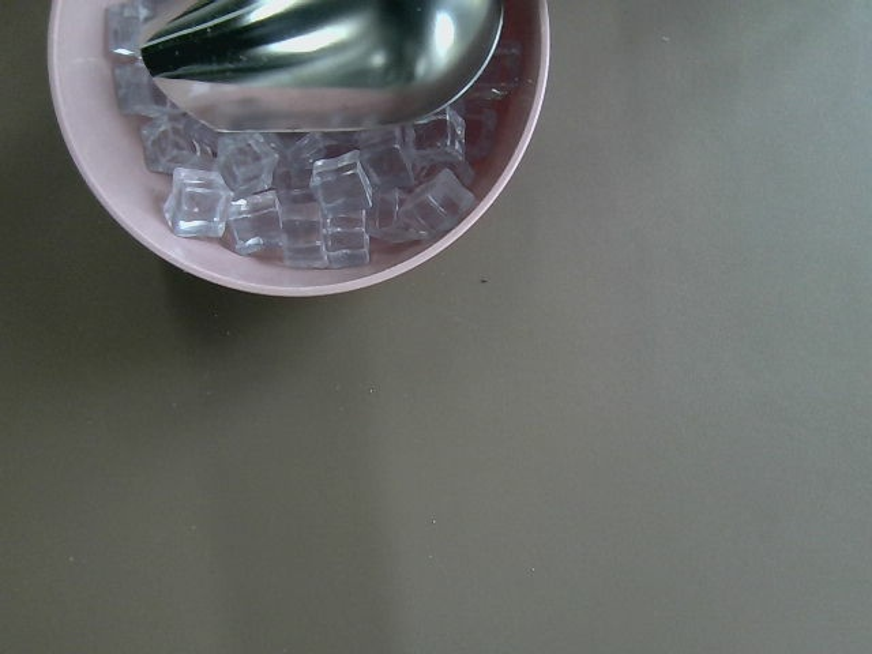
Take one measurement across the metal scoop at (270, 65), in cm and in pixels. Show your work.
Actual span ≈ 14.0 cm
Opposite edges: (146, 65), (484, 65)
Span in pixels = 484 − 146 = 338 px
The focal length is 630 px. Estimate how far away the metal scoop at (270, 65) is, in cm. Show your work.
Depth = focal length × actual span / span in pixels = 630 × 14.0 / 338 = 26.1 cm
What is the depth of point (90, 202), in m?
0.35
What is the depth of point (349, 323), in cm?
34.4
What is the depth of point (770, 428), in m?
0.34
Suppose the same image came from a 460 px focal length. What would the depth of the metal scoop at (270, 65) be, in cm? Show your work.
Depth = focal length × actual span / span in pixels = 460 × 14.0 / 338 = 19.1 cm
